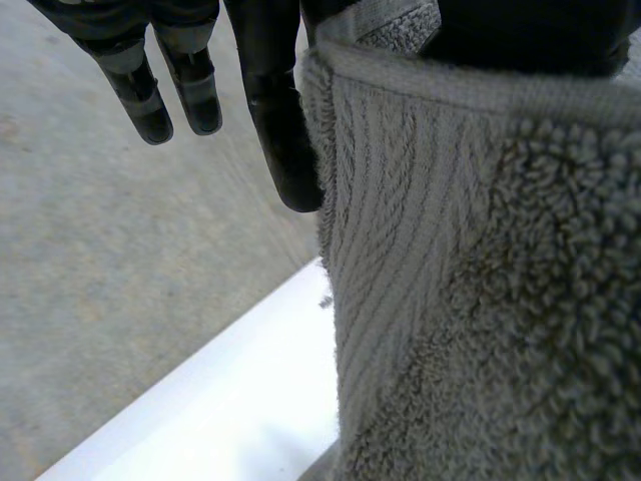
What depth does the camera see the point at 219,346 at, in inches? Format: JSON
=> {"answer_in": 23.6}
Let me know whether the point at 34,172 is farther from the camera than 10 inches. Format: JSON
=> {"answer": true}
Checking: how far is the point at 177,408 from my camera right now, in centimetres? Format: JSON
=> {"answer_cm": 49.8}
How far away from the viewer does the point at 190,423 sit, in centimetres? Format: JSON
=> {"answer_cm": 45.8}
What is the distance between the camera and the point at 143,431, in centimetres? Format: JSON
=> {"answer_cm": 48.5}
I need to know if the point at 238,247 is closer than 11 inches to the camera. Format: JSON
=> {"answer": false}
